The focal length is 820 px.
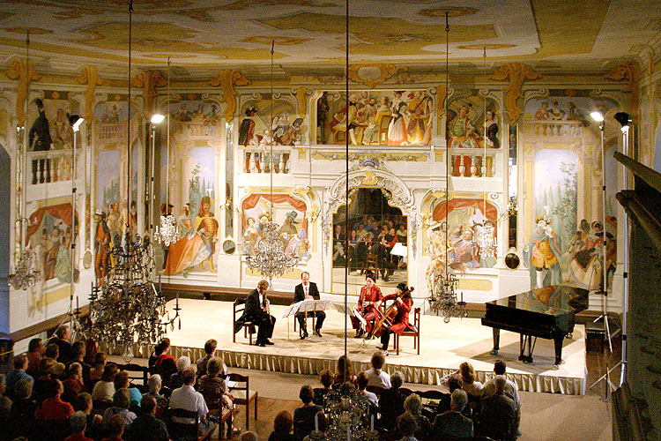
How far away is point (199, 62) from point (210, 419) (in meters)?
8.39

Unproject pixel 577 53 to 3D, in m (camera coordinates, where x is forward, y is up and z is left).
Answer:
(13.94, 2.85, -4.21)

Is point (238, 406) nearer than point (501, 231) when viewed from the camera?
Yes

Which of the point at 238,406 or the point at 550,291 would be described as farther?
the point at 550,291

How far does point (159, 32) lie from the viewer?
1159 centimetres

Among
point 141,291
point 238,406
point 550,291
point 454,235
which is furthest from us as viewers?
point 454,235

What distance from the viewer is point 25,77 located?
13.6 m

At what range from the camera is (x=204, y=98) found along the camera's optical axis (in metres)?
17.3

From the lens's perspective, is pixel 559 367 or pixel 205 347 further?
pixel 559 367

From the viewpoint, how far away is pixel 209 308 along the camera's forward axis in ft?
53.2

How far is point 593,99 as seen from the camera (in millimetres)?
15414

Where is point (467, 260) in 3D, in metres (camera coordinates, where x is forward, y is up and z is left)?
(16.20, -0.79, -2.72)

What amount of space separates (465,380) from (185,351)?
5551mm

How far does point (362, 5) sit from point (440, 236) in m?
7.66

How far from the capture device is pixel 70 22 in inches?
416

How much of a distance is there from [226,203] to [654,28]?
9.23 metres

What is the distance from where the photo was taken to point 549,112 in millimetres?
15656

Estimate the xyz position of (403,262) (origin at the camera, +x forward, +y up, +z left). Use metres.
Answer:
(16.69, -0.85, -1.48)

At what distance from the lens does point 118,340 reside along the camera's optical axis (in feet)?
29.1

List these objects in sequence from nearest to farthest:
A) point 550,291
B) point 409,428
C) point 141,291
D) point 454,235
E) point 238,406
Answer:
point 409,428 → point 141,291 → point 238,406 → point 550,291 → point 454,235

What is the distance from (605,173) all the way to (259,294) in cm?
690

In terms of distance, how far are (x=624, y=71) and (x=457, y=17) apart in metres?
6.16

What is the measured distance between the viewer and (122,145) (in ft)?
54.7
